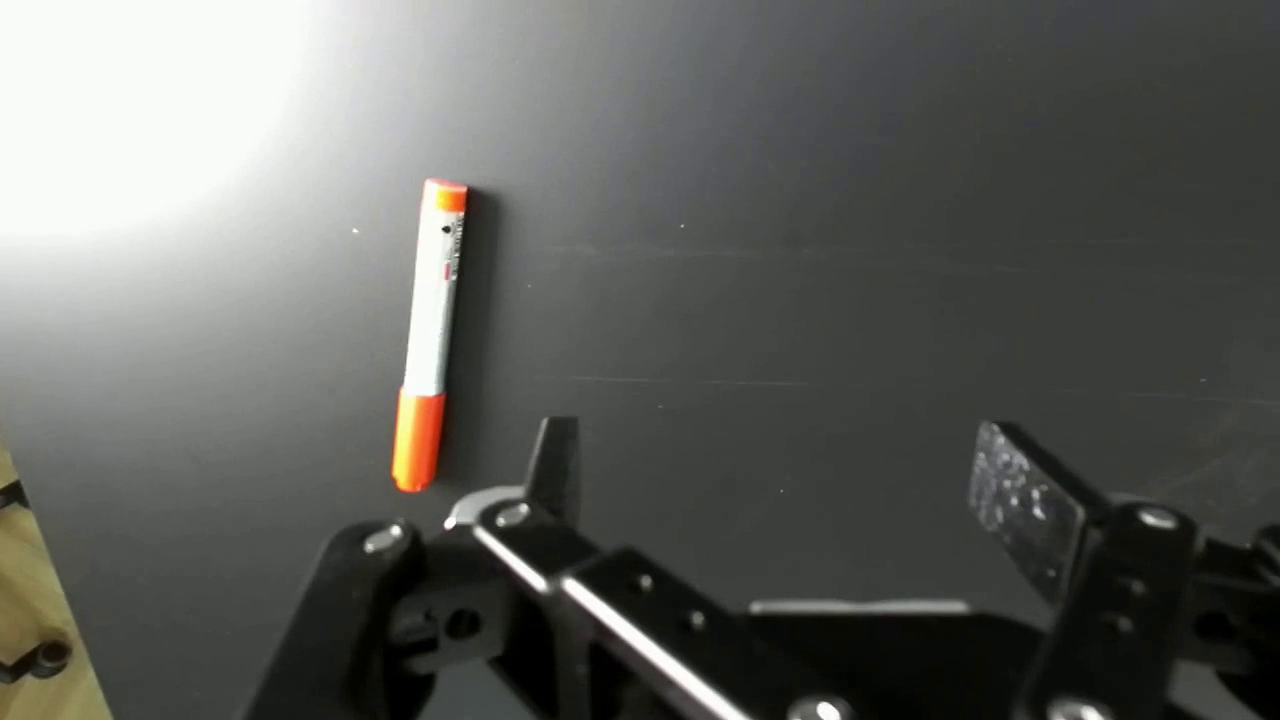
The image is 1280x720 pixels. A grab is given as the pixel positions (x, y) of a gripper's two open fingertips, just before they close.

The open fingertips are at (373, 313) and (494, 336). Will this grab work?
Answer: Yes

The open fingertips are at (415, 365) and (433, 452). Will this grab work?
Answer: No

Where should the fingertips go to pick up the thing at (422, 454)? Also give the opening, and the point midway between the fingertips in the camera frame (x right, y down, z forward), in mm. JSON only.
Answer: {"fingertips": [[370, 337], [493, 370]], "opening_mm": 57, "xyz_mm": [-95, -4, 330]}

